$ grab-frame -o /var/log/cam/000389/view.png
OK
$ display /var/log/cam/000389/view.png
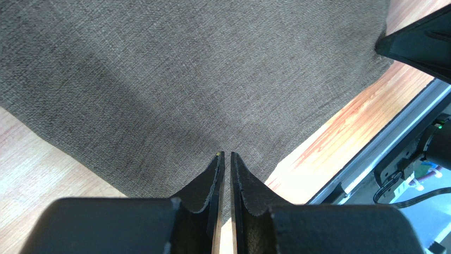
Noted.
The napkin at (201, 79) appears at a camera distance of one hundred forty millimetres.
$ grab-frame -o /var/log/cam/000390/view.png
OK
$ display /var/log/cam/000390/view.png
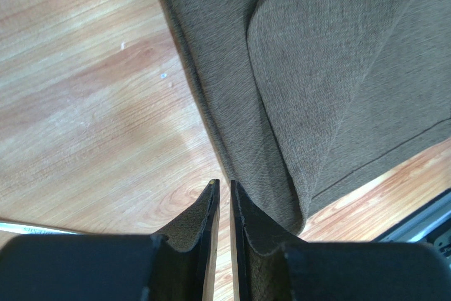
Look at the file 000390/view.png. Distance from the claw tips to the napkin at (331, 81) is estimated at one hundred twenty-six millimetres.
